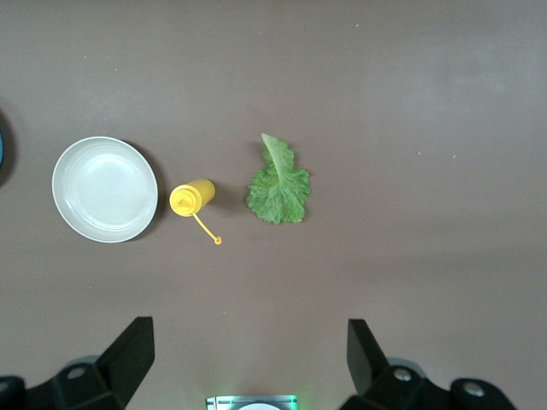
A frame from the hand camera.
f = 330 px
Q1. Camera distance of the spot at pixel (194, 224)?
A: 64 centimetres B: 111 centimetres C: 192 centimetres
A1. A

Q2. Distance of the spot at pixel (183, 59) from the lens?
A: 86 centimetres B: 59 centimetres
A2. B

Q3. What's the distance from my viewpoint to the spot at pixel (173, 64)?
A: 59 centimetres B: 97 centimetres
A3. A

Q4. Please verify whether the lens is less than 30 centimetres from the spot at pixel (255, 36).
A: No B: Yes
A4. A

Q5. Determine the distance from the spot at pixel (194, 224) to the spot at pixel (173, 64).
A: 57 centimetres B: 15 centimetres C: 29 centimetres
A5. C

Q6. Determine whether the spot at pixel (226, 178) is located at a distance greater than 130 centimetres from the camera.
A: No B: Yes
A6. A

